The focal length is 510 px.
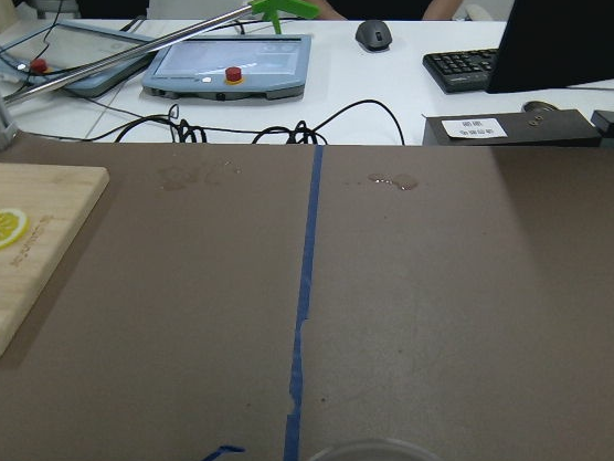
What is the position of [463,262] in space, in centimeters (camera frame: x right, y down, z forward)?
(14.6, 3.0, 47.2)

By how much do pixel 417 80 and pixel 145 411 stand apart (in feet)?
2.614

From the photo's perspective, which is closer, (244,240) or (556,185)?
(244,240)

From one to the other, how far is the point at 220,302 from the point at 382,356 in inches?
5.81

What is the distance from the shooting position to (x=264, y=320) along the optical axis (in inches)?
16.92

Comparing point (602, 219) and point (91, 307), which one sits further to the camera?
point (602, 219)

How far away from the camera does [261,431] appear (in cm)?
35.7

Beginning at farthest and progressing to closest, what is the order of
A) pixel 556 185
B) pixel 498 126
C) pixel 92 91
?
pixel 92 91 > pixel 498 126 > pixel 556 185

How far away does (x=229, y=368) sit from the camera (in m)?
0.396

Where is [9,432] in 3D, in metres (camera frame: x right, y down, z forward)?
(-0.210, 0.143, 0.363)

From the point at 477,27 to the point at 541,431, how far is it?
1.027 metres

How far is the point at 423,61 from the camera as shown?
1.013m

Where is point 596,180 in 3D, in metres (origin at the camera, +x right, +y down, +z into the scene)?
(0.321, -0.055, 0.557)

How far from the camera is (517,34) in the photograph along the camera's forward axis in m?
0.585

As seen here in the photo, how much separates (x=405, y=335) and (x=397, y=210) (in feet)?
0.523

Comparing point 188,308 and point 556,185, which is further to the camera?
point 556,185

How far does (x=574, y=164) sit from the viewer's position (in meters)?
0.581

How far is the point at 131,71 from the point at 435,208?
28.31 inches

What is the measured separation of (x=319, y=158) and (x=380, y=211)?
0.116 meters

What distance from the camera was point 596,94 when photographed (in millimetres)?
911

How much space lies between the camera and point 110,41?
1052mm

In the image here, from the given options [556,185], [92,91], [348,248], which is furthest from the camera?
[92,91]

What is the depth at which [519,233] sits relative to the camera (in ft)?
1.634
